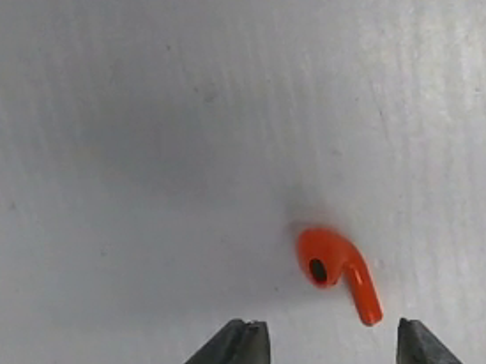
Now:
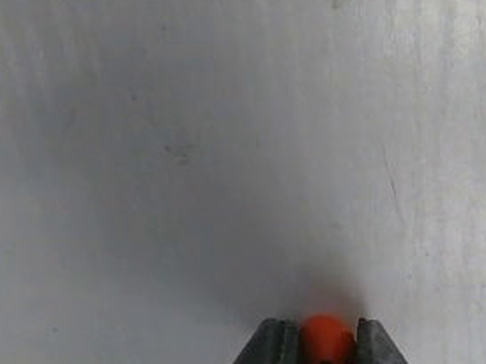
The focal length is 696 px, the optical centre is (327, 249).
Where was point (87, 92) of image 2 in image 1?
[130, 44]
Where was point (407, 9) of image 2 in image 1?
out of view
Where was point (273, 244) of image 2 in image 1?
[284, 170]
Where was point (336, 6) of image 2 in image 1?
out of view
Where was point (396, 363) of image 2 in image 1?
on the gripper
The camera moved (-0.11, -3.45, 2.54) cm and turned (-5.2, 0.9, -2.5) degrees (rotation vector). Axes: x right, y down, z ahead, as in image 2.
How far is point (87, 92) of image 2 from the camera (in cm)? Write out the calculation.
In image 1: (130, 44)
Lens distortion: small
Corrected for the turn = (130, 44) rotated by (5.2, -0.9, 2.5) degrees = (122, -37)
Disparity in y = -37 − 92 = -129 px
Pixels from centre = -37 − 249 = -286 px
Depth = (focal length × move down − pixels from centre × move ahead) / disparity = (696 × (-3.45) − (-286) × 2.54) / (-129) = (-2401.2 − (-726.44)) / (-129) = -1674.76 / (-129) = 13.0 cm
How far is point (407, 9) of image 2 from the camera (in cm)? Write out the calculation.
In image 1: out of view, so can't triangulate
Depth ≈ 12.7 cm
